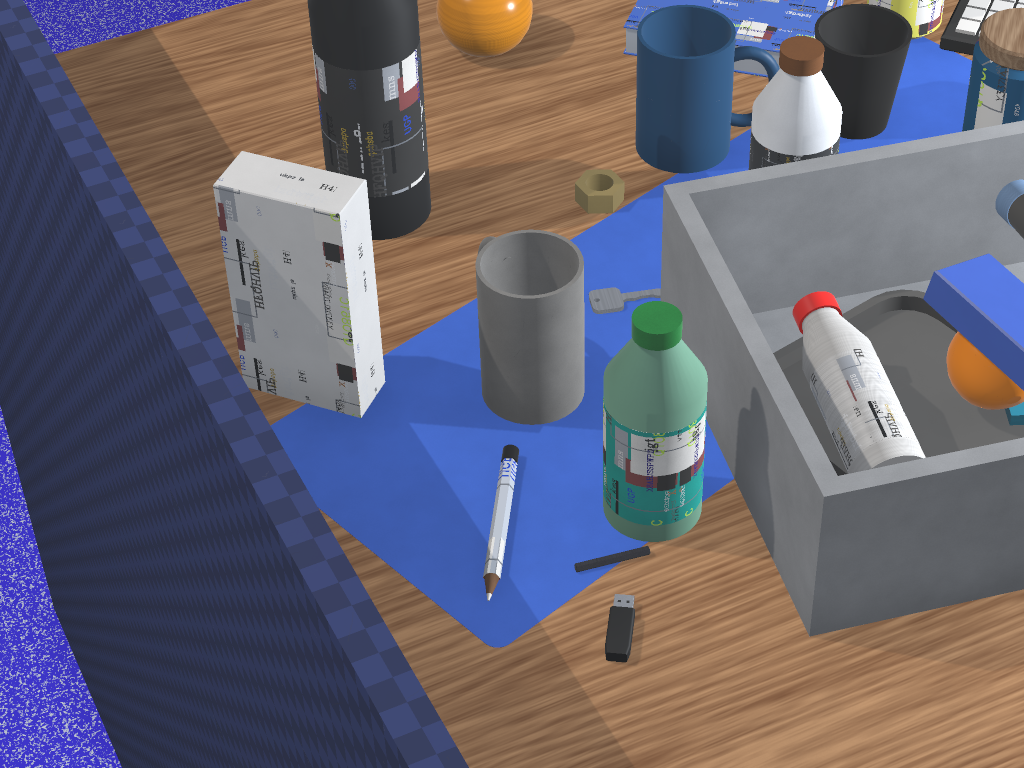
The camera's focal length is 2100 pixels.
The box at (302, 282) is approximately 0.10 m in width.
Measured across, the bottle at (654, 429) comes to 0.06 m.
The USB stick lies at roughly 1.26 m from the camera.
